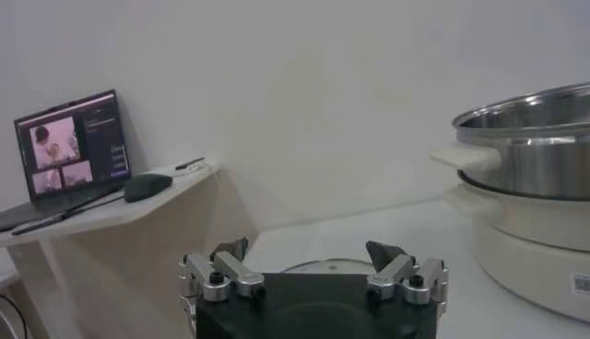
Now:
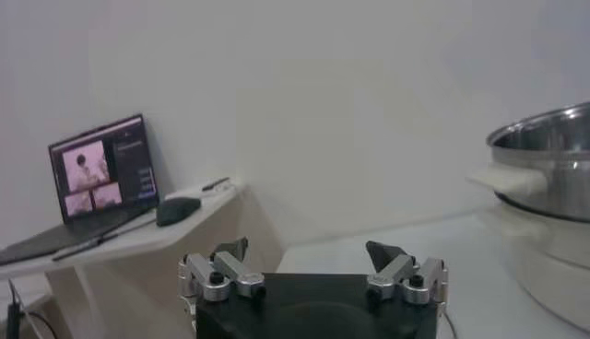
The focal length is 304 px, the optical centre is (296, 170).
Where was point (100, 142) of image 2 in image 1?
[70, 118]
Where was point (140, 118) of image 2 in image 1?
[113, 94]
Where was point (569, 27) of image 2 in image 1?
[538, 19]
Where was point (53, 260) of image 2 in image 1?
[12, 234]
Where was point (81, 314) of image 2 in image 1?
[49, 295]
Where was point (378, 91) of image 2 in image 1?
[355, 75]
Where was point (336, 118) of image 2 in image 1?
[312, 100]
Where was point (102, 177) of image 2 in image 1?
[72, 154]
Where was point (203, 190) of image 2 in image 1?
[176, 169]
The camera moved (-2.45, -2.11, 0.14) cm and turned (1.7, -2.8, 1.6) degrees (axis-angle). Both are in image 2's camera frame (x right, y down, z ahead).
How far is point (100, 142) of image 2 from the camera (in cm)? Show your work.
Match in image 1: (70, 118)
Lens distortion: small
With the camera's turn undone = (70, 118) rotated by (-1.7, 2.8, -1.6) degrees = (92, 135)
Shift in x = 92 - 100 = -8 px, too small to triangulate
Depth ≈ 88.0 cm
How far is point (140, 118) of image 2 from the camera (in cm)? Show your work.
Match in image 1: (113, 94)
Lens distortion: small
With the camera's turn undone = (113, 94) rotated by (-1.7, 2.8, -1.6) degrees = (132, 110)
Shift in x = 132 - 140 = -8 px, too small to triangulate
Depth ≈ 84.1 cm
